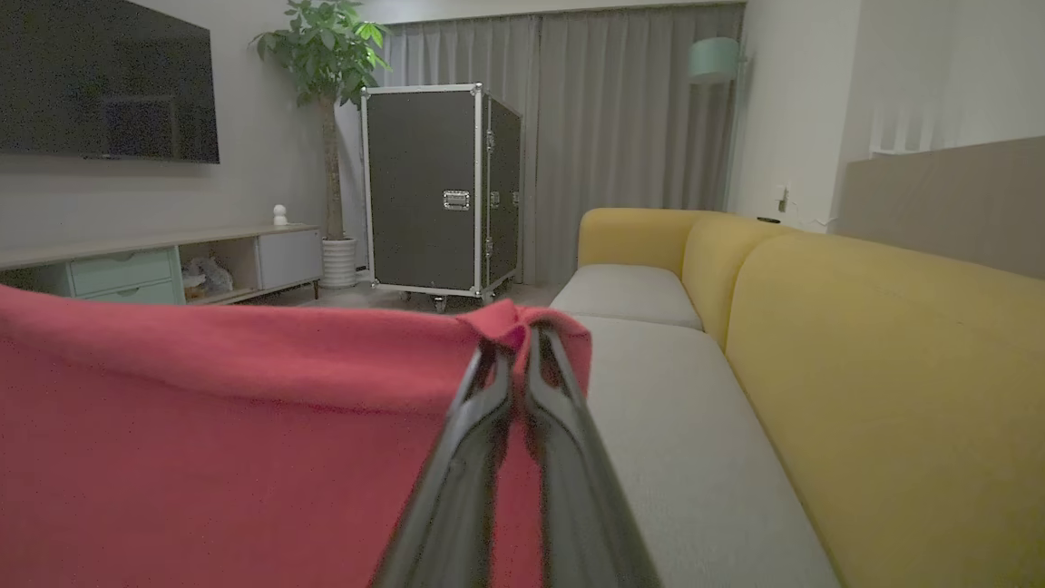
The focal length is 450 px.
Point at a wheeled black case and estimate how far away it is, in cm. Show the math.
Location: (443, 131)
Edges: (440, 86), (449, 294)
Size in the image = √((449 - 440)² + (294 - 86)²) = 208 px
Real size ≈ 117.7 cm
Distance = focal length × real size / size in the image = 450 × 117.7 / 208 = 254.6 cm
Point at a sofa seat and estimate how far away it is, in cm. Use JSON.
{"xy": [725, 525], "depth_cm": 56.5}
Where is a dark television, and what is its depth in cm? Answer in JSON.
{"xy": [72, 72], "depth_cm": 177.5}
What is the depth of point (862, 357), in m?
0.60
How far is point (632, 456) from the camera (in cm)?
69.2
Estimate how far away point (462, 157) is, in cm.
250.9
